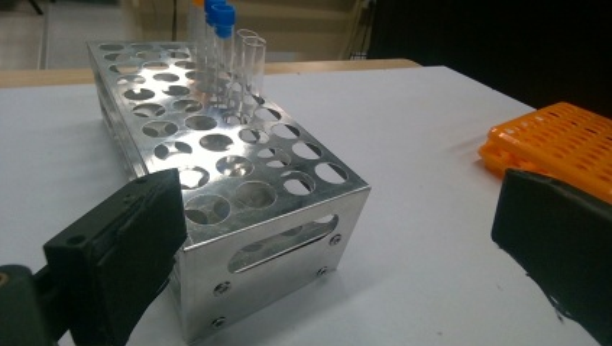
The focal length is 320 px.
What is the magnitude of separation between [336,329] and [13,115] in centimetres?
33.6

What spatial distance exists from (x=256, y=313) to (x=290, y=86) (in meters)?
0.347

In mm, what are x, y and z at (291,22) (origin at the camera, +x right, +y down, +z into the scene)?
(-78, -807, 1681)

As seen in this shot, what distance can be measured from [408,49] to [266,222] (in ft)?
5.172

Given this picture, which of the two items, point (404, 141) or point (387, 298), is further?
point (404, 141)

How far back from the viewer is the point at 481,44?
122.3 centimetres

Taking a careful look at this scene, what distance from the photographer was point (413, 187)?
31.0 cm

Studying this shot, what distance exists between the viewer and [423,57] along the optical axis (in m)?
1.485

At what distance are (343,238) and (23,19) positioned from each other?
3289mm

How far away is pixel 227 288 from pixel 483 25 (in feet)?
4.668

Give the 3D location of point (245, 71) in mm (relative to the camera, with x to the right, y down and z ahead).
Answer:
(-45, -74, 230)

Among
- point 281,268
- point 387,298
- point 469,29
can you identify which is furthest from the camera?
point 469,29

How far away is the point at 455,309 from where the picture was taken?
20.6cm

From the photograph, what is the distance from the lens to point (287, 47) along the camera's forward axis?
5.763 feet

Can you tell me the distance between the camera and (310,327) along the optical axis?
17.7 cm

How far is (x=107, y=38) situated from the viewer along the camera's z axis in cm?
237.5

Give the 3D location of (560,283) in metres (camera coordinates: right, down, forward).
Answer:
(0.059, 0.026, 0.073)

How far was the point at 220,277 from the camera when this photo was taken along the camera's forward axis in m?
0.141

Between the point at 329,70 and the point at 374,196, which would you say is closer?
the point at 374,196

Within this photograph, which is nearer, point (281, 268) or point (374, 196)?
point (281, 268)

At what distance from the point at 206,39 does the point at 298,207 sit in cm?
17.8

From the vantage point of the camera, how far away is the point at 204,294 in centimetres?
14.1

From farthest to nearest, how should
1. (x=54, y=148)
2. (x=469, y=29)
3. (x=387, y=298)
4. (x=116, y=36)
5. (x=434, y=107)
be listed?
(x=116, y=36), (x=469, y=29), (x=434, y=107), (x=54, y=148), (x=387, y=298)
